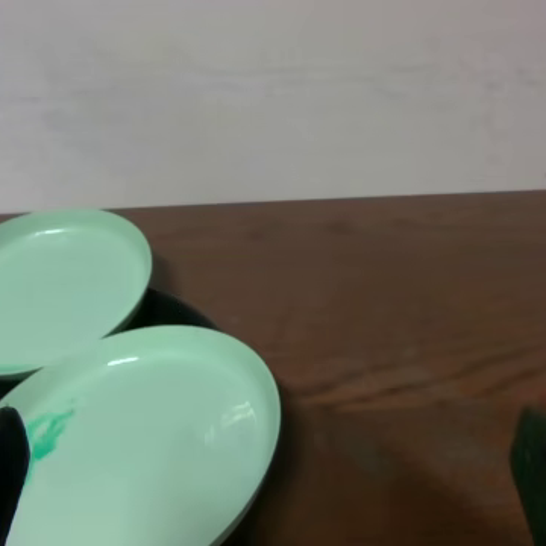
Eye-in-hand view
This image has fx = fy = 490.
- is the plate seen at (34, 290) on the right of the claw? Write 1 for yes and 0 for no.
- 0
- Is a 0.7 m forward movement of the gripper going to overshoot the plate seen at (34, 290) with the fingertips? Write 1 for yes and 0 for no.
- 1
